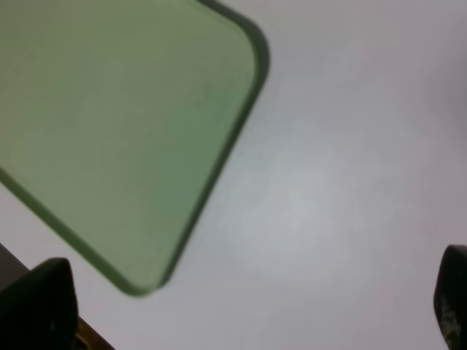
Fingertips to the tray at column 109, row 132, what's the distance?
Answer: 324 millimeters
